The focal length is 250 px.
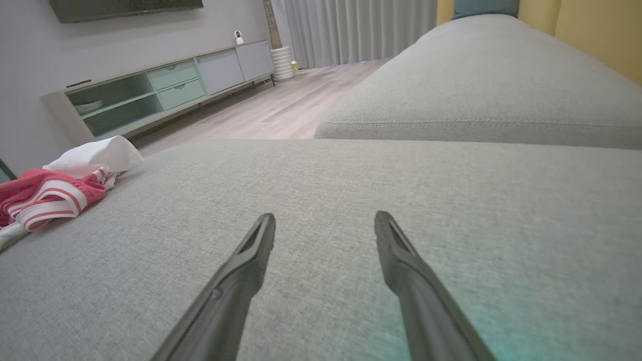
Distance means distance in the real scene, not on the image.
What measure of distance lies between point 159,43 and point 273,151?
2.580 meters

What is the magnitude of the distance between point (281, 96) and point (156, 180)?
2348 mm

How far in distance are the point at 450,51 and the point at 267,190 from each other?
0.718 metres

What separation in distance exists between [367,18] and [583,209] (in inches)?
147.27

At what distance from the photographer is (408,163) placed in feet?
0.680

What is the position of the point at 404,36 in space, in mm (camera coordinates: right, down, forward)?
(1024, -2020, 2999)

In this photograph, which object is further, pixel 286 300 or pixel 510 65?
pixel 510 65

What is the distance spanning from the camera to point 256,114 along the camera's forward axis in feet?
6.597

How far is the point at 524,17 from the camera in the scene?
4.980 ft

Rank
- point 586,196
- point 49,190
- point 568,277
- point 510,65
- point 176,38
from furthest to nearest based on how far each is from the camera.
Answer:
point 176,38, point 510,65, point 49,190, point 586,196, point 568,277

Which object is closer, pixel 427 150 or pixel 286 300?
pixel 286 300

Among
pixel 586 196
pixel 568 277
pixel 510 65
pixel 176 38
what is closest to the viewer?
pixel 568 277

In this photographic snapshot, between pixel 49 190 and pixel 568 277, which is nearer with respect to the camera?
pixel 568 277

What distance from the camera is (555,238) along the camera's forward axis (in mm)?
113

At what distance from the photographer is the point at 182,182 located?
0.261 m

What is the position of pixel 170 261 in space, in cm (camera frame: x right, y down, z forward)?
(-9.6, 3.9, 15.7)

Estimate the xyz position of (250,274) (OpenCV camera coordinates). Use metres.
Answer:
(-0.023, 0.024, 0.079)

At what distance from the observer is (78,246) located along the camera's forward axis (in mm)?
199

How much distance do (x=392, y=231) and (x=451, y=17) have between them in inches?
104.37

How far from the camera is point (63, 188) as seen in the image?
24.4 centimetres

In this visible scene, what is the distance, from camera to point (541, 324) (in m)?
0.085

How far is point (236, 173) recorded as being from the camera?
0.251 metres

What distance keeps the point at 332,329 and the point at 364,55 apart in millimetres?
3828
